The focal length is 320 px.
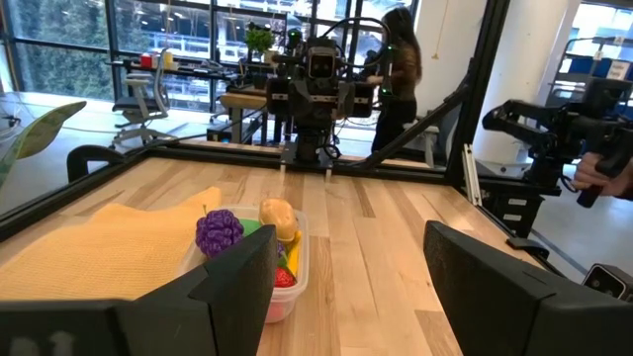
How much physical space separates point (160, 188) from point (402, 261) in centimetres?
44.1

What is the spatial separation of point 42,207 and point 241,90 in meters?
1.92

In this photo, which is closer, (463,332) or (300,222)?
(463,332)

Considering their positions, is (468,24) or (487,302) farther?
(468,24)

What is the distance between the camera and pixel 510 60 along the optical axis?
4.18m

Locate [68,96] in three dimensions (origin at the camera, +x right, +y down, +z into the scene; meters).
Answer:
(-3.388, -1.151, 4.279)

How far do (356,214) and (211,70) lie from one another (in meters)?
3.63

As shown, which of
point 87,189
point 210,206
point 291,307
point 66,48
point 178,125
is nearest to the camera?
point 291,307

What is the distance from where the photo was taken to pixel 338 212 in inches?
22.65

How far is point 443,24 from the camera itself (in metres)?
4.45

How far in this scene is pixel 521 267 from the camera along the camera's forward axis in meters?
0.07

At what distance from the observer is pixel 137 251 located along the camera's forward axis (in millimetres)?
350

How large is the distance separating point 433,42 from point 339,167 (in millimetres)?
4509

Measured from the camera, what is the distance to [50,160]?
3.00 meters

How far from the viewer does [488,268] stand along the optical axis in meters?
0.07

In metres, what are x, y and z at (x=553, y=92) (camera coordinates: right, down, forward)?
(3.170, -1.211, 4.304)

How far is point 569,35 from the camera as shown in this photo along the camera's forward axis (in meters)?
4.03
